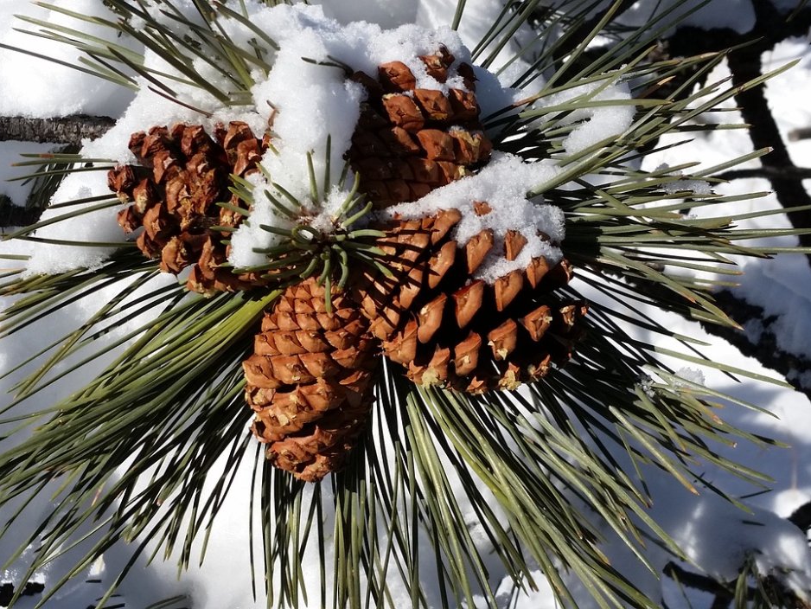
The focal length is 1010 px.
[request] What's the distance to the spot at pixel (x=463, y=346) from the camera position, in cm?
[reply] about 39.3 cm
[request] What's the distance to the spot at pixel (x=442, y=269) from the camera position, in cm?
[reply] about 38.5 cm
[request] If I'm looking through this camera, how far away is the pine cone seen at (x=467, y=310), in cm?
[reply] about 38.9 cm
